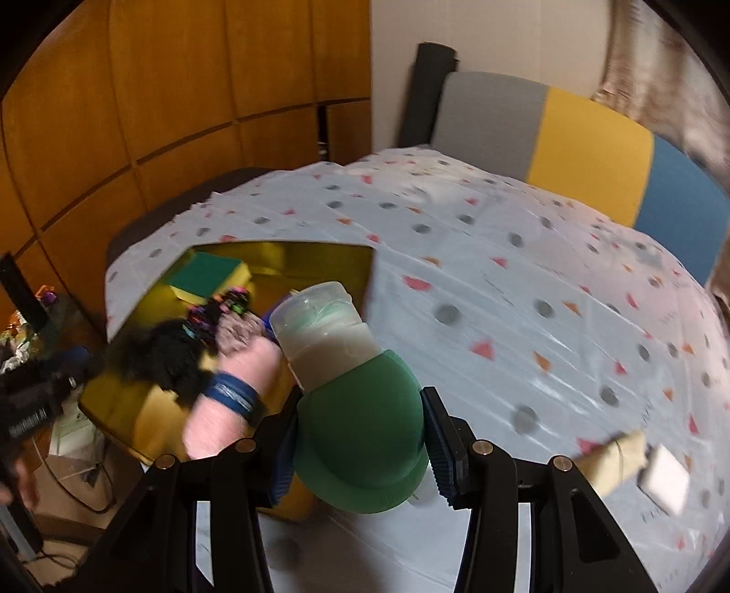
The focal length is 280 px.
Is the camera more than 0.03 m away from point (535, 480)?
[1] No
[2] Yes
2
How far away from the viewer does point (462, 91) sit?
[1] 0.336 m
[2] 0.687 m
[3] 0.480 m
2
Point (488, 235) is how far from the camera?
[1] 0.250 m
[2] 0.428 m
2
Can you tell if point (274, 395) is closer to the camera than point (340, 303)?
[1] No
[2] Yes
1
Relative to the camera, is point (226, 416) nearer than point (126, 301)?
[1] No
[2] Yes
2
what's the real distance point (535, 480) to point (462, 91)
[1] 0.503 m
[2] 1.085 m
2
What's the 3D distance point (488, 235) to point (226, 416)?
[1] 0.321 m
[2] 0.452 m
[3] 0.638 m
[4] 0.899 m
2
